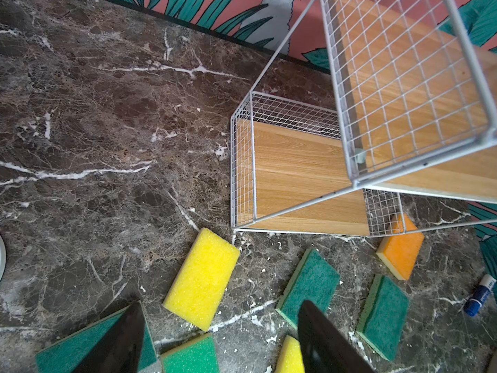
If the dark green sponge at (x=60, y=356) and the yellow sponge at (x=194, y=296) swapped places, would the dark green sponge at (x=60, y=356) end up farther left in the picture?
No.
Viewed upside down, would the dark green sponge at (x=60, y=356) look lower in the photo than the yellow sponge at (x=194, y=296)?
No.
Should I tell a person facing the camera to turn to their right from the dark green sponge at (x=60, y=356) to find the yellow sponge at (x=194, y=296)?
No.
